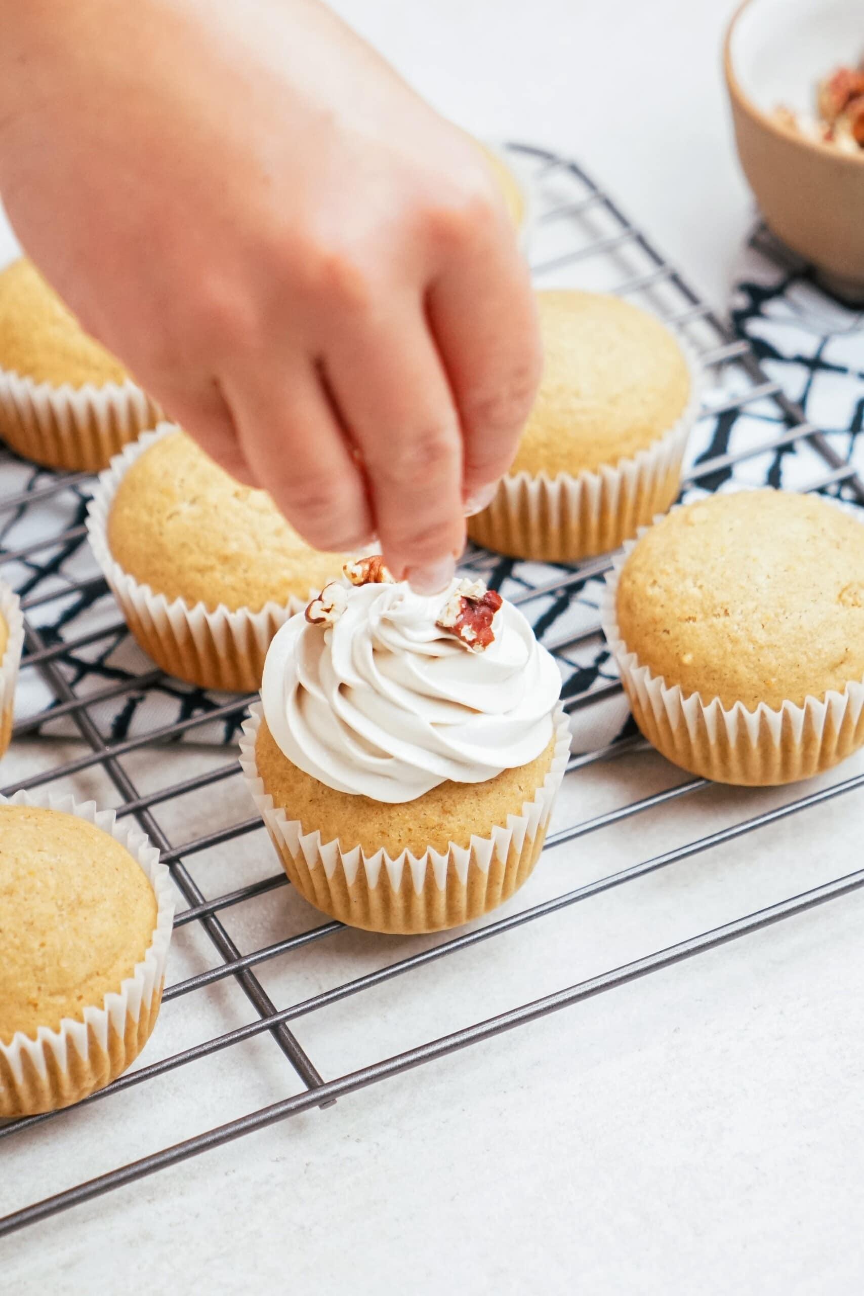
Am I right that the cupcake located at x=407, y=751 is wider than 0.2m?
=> Nope.
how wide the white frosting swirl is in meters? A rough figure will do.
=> 0.06m.
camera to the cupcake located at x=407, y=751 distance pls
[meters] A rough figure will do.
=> 0.46m.
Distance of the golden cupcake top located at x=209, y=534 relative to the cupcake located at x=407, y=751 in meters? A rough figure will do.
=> 0.10m.
